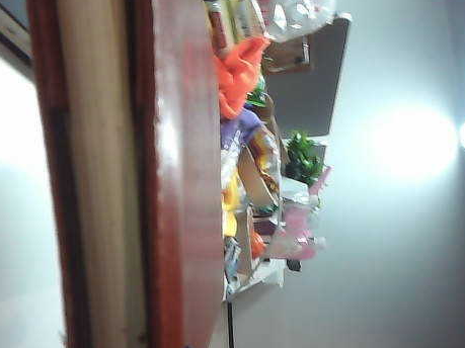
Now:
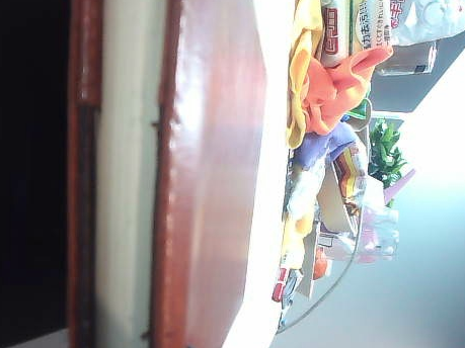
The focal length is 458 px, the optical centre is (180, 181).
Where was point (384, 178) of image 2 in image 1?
[307, 180]
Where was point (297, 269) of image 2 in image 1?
[231, 237]
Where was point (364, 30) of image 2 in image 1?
[243, 27]
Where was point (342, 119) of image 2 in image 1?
[246, 106]
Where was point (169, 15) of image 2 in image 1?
moved
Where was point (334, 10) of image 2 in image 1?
[217, 13]
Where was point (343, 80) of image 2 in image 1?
[236, 67]
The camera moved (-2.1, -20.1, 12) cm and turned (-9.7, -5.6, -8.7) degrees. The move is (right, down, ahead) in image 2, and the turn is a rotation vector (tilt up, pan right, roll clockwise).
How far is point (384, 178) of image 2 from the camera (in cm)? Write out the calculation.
Match in image 1: (307, 180)
Lens distortion: small
With the camera's turn undone = (307, 180) rotated by (9.7, 5.6, 8.7) degrees = (363, 124)
Disparity in y = 124 - 178 = -54 px
Pixels from centre = 124 - 181 = -57 px
Depth = (focal length * move down - pixels from centre * move ahead) / disparity = (458 * (-20.1) - (-57) * 12) / (-54) = (-9205.8 - (-684)) / (-54) = -8521.8 / (-54) = 157.8 cm
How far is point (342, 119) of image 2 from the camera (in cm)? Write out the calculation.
Match in image 1: (246, 106)
Lens distortion: small
With the camera's turn undone = (246, 106) rotated by (9.7, 5.6, 8.7) degrees = (314, 36)
Disparity in y = 36 - 119 = -83 px
Pixels from centre = 36 - 181 = -145 px
Depth = (focal length * move down - pixels from centre * move ahead) / disparity = (458 * (-20.1) - (-145) * 12) / (-83) = (-9205.8 - (-1740)) / (-83) = -7465.8 / (-83) = 89.9 cm
